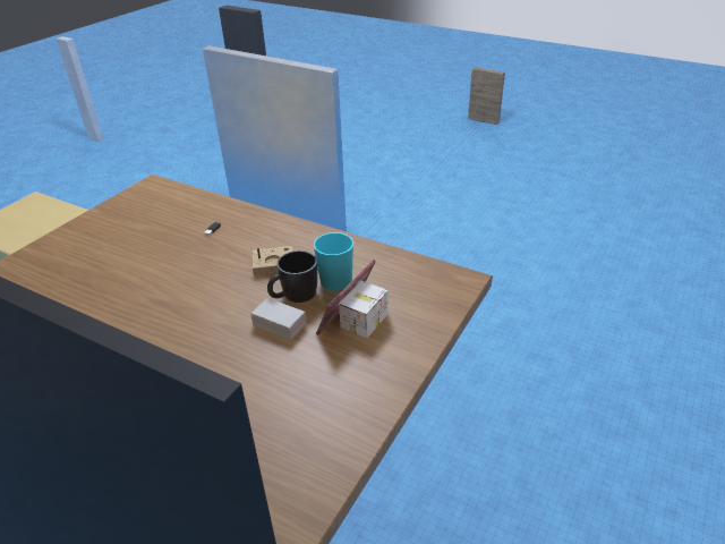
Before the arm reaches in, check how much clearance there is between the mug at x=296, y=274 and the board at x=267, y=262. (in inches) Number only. 1.3
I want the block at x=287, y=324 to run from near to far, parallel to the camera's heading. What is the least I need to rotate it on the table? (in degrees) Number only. 59
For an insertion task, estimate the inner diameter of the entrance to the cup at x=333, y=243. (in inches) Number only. 2.6
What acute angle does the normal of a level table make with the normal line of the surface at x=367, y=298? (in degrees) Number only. 0
